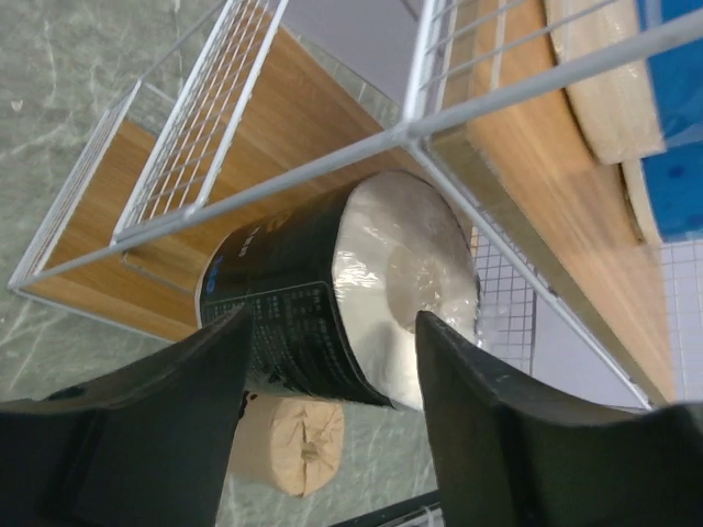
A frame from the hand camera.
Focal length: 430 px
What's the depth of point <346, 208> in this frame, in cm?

16.1

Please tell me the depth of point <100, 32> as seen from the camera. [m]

0.433

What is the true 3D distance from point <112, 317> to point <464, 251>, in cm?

35.0

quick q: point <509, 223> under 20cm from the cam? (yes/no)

Yes.

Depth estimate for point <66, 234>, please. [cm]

38.2

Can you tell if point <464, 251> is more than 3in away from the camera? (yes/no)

Yes.

